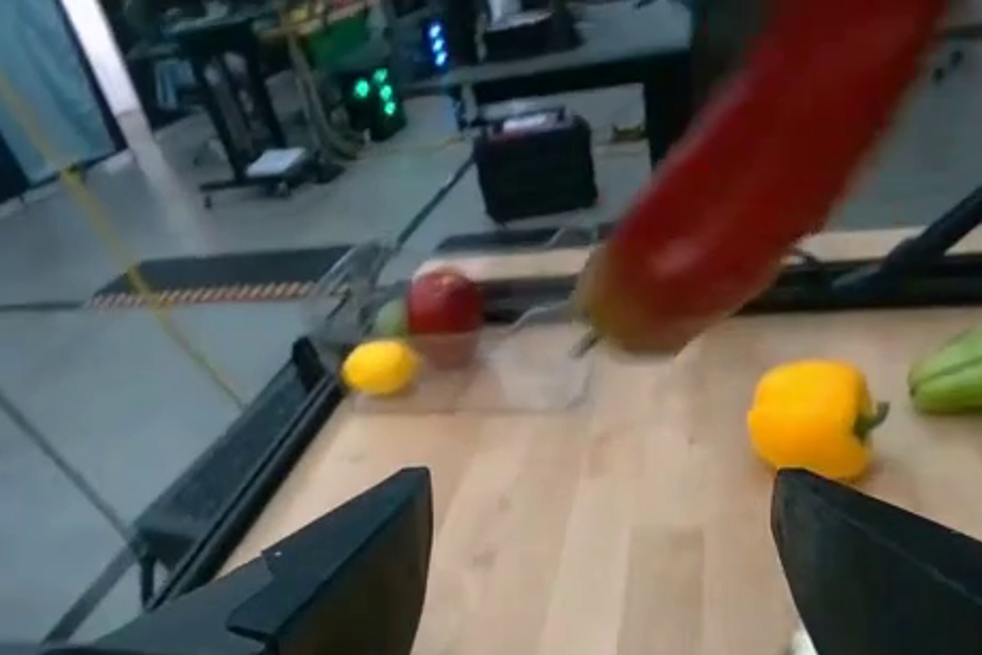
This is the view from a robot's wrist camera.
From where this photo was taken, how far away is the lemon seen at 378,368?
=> Approximately 624 mm
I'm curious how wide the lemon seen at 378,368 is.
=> Approximately 51 mm
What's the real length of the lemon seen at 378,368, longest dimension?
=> Approximately 72 mm
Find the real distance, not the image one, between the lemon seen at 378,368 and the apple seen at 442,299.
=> Approximately 86 mm
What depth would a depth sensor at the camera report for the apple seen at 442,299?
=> Approximately 642 mm
